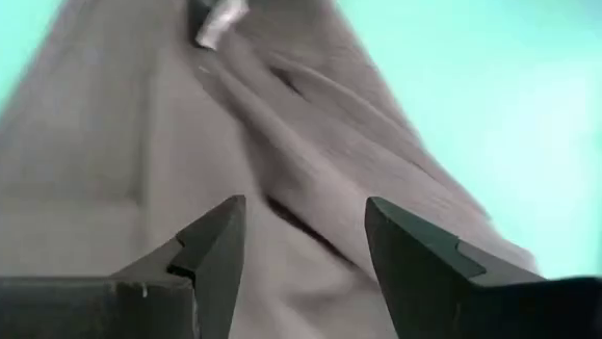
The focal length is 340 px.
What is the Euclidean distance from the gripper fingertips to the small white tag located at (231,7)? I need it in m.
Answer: The fingertips are 0.200 meters from the small white tag located at (231,7).
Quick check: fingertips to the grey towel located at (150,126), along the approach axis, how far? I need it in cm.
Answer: Still 12.9 centimeters.
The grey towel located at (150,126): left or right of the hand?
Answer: Pretty sure it's left.
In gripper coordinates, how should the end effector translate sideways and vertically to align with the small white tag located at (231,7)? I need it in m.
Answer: In the end effector's frame, pointing the fingers straight at the small white tag located at (231,7) calls for a shift of 0.044 meters to the left and 0.070 meters up.
